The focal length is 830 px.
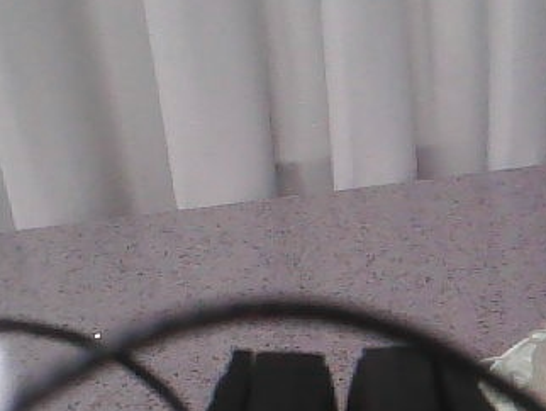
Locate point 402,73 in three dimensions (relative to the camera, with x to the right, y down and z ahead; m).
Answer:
(0.104, -0.106, 0.663)

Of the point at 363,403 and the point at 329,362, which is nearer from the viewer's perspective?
the point at 363,403

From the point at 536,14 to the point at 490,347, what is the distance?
0.302 metres

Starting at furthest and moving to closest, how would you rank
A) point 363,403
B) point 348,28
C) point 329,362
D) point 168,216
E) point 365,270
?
point 168,216, point 348,28, point 365,270, point 329,362, point 363,403

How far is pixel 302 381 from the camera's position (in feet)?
0.340

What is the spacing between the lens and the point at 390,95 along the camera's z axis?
0.662 metres

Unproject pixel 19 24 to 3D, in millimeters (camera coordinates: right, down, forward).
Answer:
(-186, -133, 636)

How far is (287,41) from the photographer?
67.4 cm

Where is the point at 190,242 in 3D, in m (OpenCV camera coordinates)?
(-0.062, 0.027, 0.632)

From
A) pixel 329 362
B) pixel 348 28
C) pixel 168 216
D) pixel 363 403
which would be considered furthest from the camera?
pixel 168 216

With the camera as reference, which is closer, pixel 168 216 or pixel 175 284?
pixel 175 284

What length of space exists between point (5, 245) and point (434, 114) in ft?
1.194

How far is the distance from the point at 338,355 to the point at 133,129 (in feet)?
1.054

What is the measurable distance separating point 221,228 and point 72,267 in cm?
11.2

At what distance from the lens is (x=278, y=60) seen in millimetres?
680

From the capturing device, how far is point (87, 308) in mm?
560

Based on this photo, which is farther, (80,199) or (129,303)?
(80,199)

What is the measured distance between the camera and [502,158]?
0.675 meters

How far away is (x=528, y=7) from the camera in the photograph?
62.6 centimetres

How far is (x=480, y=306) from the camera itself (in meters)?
0.490

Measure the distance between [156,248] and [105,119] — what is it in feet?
0.449

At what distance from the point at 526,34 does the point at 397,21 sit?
0.100 m

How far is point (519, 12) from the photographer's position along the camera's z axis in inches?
24.54
